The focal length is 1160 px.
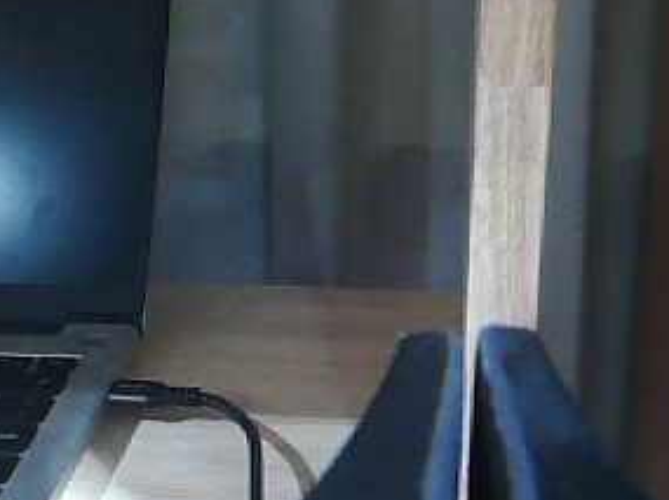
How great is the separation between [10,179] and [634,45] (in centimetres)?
34.5

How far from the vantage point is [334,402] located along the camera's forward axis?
1.723 feet

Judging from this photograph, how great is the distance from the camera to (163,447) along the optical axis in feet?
1.610

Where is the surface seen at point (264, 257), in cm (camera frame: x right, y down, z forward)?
(-4.3, 0.4, 71.9)

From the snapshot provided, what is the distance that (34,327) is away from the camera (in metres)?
0.554

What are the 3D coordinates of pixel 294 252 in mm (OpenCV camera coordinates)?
(-24, 1, 721)

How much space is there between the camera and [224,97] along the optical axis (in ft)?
2.245

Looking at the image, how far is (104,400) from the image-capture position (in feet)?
1.667

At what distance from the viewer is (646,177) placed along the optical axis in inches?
27.39

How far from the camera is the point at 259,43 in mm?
674

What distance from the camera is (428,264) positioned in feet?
2.396

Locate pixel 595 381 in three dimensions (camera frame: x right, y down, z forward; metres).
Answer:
(0.164, 0.083, 0.734)

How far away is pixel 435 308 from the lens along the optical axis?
2.027 feet
